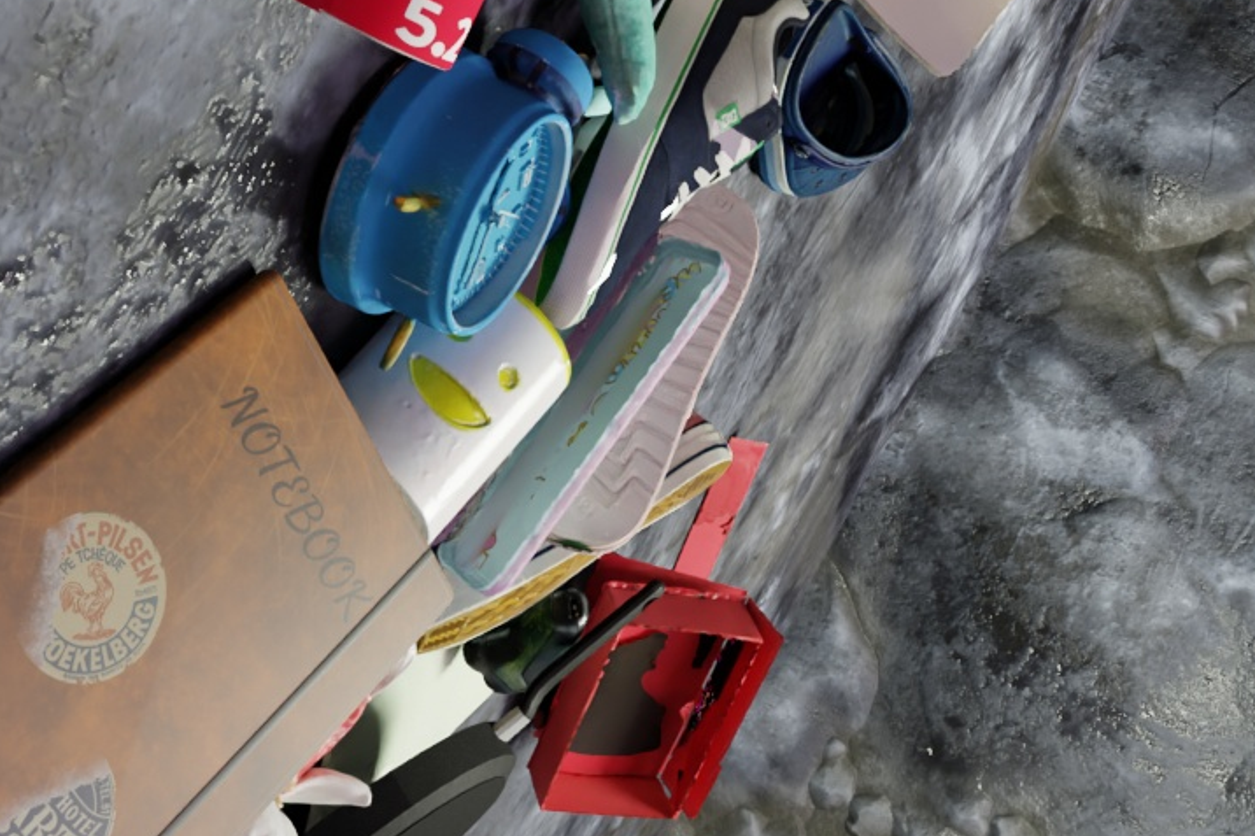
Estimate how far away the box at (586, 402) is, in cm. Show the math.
Edges: (715, 249), (462, 592)
Real size across the view ≈ 22.1 cm
Size in pixels = √((715 - 462)² + (592 - 249)²) = 426 px
Focal length ≈ 1610 px
Distance from the camera = focal length · real size / size in pixels = 1610 · 22.1 / 426 = 83.5 cm
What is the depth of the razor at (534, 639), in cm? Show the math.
Edges: (468, 666), (586, 597)
Real size across the view ≈ 8.7 cm
Size in pixels = √((586 - 468)² + (666 - 597)²) = 137 px
Distance from the camera = focal length · real size / size in pixels = 1610 · 8.7 / 137 = 102.2 cm
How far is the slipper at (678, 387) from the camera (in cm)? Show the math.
Edges: (727, 188), (569, 548)
Real size across the view ≈ 22.5 cm
Size in pixels = √((727 - 569)² + (548 - 188)²) = 393 px
Distance from the camera = focal length · real size / size in pixels = 1610 · 22.5 / 393 = 92.2 cm
